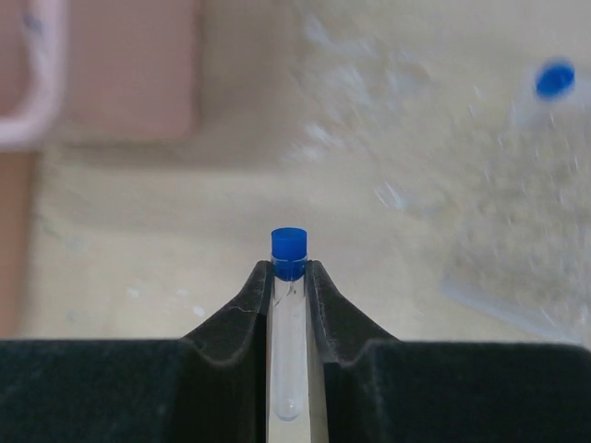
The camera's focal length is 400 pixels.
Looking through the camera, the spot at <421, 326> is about 10.5 in away.
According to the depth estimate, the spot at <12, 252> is 15.6 in from the camera.
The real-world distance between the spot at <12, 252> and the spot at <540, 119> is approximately 18.4 in.
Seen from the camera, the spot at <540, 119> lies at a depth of 9.4 in.
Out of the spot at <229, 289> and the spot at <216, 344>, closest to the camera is the spot at <216, 344>.
